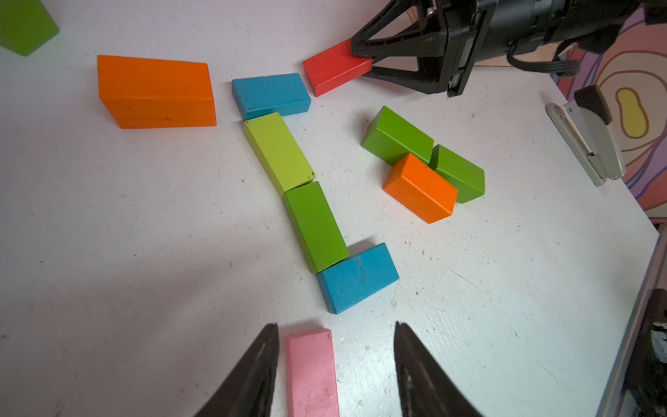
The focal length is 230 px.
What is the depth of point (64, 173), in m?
0.139
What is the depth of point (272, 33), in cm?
23.5
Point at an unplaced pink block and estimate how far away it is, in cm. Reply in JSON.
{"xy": [312, 372], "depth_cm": 14.2}
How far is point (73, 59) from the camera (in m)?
0.161
